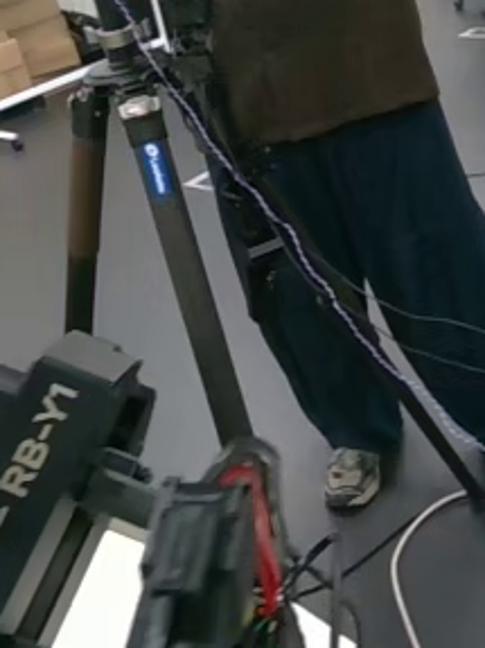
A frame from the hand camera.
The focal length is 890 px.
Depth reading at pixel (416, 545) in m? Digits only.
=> 1.68
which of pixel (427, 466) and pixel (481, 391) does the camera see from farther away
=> pixel (427, 466)
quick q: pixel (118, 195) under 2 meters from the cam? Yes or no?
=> No.
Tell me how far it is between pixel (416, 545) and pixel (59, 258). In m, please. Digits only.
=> 1.91
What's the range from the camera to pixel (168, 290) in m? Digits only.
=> 2.86
